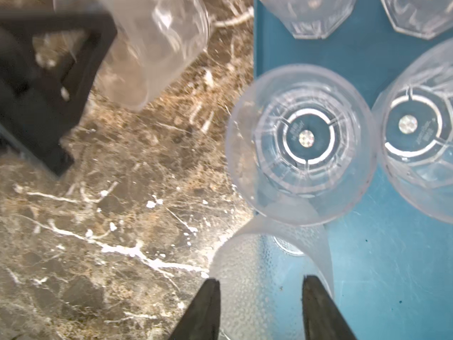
Which way should I jog the tool to line it up with the blue tray @ column 451, row 295, left or right?
Right.

would 0.03 meters of forward travel leave the gripper short of the blue tray @ column 451, row 295
Yes.

In the tool frame, what's the up-or-down component of the offset to the blue tray @ column 451, row 295 from the tool axis? I need it in m.
Down by 0.107 meters.

